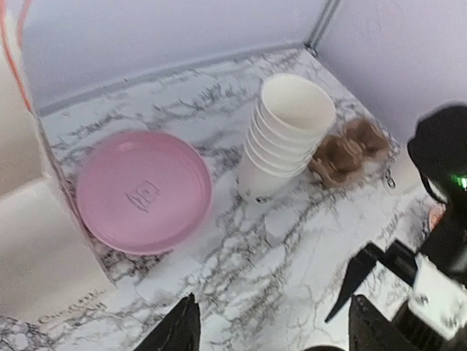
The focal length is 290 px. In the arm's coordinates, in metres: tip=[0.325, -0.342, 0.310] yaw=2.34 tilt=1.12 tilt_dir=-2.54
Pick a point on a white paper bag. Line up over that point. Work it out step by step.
White paper bag: at (47, 275)
Where the gripper would land: (202, 339)
Offset right in the picture ≈ -0.140 m
Offset up in the picture ≈ 0.018 m
Picture right, in the arm's axes = (cos(yaw), sin(yaw)) = (cos(2.34), sin(2.34)) = (-0.696, 0.718)
Picture up, in the arm's axes = (-sin(yaw), cos(yaw)) = (-0.718, -0.696)
Move = offset right × picture right + offset up × picture up = -0.140 × (-0.696, 0.718) + 0.018 × (-0.718, -0.696) = (0.085, -0.113) m
Target = tip + move = (0.325, -0.342) + (0.085, -0.113) = (0.410, -0.455) m
Distance to move = √(0.085² + (-0.113)²) = 0.141 m
Lined up before the move (within 0.02 m)? 0.141 ≥ 0.02, so no
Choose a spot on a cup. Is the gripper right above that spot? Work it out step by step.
Cup: at (295, 106)
Where the gripper would land: (202, 339)
Offset right in the picture ≈ 0.065 m
Offset up in the picture ≈ 0.244 m
Picture right, in the arm's axes = (cos(yaw), sin(yaw)) = (cos(2.34), sin(2.34)) = (-0.696, 0.718)
Picture up, in the arm's axes = (-sin(yaw), cos(yaw)) = (-0.718, -0.696)
Move = offset right × picture right + offset up × picture up = 0.065 × (-0.696, 0.718) + 0.244 × (-0.718, -0.696) = (-0.220, -0.123) m
Target = tip + move = (0.325, -0.342) + (-0.220, -0.123) = (0.105, -0.465) m
Distance to move = √((-0.220)² + (-0.123)²) = 0.252 m
Lined up (within 0.02 m)? 0.252 ≥ 0.02, so no
